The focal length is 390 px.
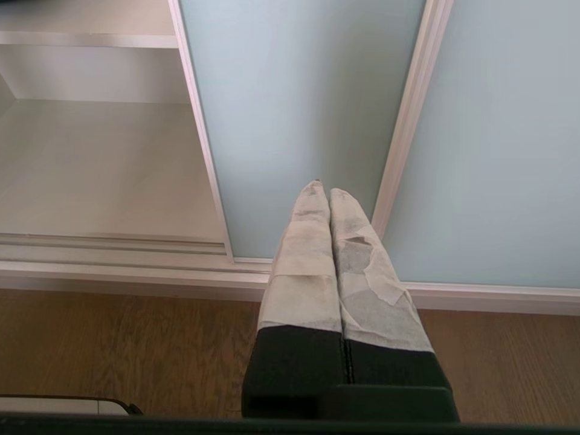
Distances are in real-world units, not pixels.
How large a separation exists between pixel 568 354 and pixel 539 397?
130mm

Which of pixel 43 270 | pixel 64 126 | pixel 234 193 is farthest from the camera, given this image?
pixel 64 126

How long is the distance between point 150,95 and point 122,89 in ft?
0.262

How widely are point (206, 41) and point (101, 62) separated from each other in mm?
786

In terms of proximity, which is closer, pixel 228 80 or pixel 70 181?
pixel 228 80

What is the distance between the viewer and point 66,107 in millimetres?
1145

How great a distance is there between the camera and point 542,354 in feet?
2.626

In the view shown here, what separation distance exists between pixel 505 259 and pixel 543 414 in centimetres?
31.5

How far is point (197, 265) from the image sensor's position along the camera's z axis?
0.811m

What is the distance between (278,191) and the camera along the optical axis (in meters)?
0.632

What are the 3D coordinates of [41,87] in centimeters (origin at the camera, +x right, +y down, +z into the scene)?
(-73.0, -38.2, 113.3)

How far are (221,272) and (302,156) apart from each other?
0.353 meters

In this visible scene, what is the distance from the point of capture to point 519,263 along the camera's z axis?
705mm

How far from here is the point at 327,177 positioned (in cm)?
59.9

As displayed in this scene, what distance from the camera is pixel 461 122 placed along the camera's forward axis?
0.470 metres

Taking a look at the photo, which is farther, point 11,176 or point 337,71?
point 11,176

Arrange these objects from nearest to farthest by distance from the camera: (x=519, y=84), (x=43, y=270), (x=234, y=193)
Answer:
(x=519, y=84), (x=234, y=193), (x=43, y=270)

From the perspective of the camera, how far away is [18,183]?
941 millimetres

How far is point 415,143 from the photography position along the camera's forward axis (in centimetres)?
49.6

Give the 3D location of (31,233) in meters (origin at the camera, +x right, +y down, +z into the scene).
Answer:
(-0.572, 0.036, 0.854)

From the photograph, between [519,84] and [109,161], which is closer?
[519,84]

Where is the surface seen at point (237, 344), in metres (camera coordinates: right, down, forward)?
(-0.106, 0.257, 0.781)

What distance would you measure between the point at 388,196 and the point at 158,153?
67.1cm
